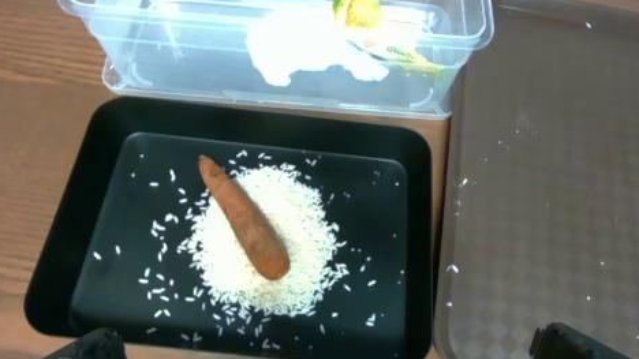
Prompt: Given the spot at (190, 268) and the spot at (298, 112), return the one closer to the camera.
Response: The spot at (190, 268).

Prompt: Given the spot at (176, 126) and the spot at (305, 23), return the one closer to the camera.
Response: The spot at (305, 23).

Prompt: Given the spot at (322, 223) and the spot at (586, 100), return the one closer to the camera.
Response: The spot at (322, 223).

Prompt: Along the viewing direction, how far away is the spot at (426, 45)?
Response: ~324 millimetres.

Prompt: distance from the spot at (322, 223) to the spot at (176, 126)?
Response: ~151 millimetres.

